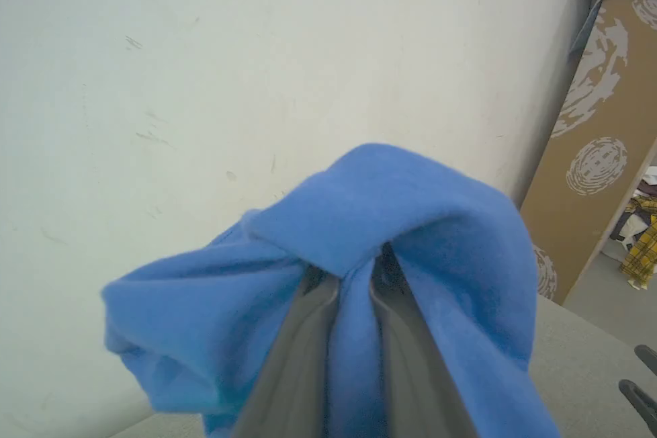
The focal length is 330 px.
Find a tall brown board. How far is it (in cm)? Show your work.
Pixel: (608, 129)
Edges: (559, 113), (652, 157)
Size in the image = sqrt((652 - 559)**2 + (157 - 113)**2) = 103 px
Physical size ~ 25.3 cm
Depth = focal length * physical size / size in the image = 330 * 25.3 / 103 = 81.1 cm
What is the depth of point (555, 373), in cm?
50.8
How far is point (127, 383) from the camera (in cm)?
47.2
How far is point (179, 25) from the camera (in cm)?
32.2
